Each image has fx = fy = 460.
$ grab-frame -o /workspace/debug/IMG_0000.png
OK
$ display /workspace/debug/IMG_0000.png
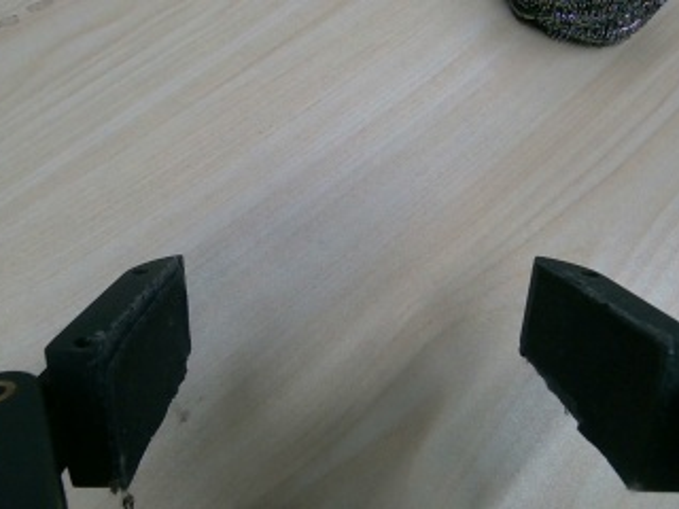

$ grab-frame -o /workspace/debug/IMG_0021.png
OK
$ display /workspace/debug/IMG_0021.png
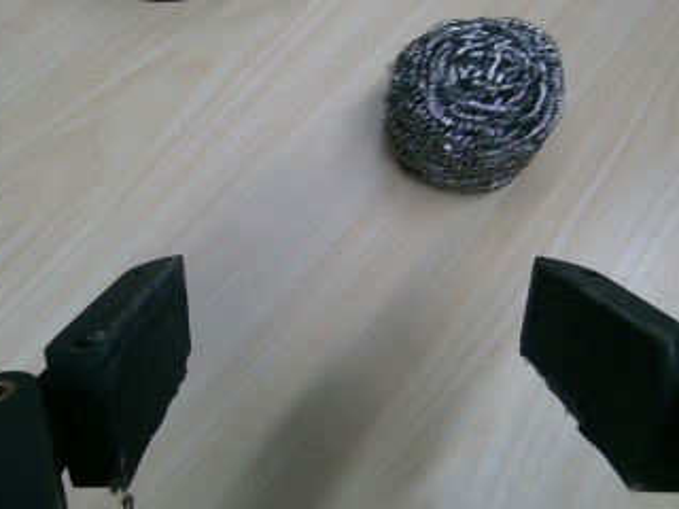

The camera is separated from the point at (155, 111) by 185 mm.
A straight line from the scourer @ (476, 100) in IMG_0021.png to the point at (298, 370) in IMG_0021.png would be 103 mm long.
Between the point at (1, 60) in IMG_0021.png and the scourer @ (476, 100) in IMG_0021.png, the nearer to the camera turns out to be the scourer @ (476, 100) in IMG_0021.png.
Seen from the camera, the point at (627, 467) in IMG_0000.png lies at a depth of 73 mm.
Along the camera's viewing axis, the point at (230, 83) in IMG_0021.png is 192 mm out.
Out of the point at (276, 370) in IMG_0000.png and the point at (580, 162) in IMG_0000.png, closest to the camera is the point at (276, 370) in IMG_0000.png.
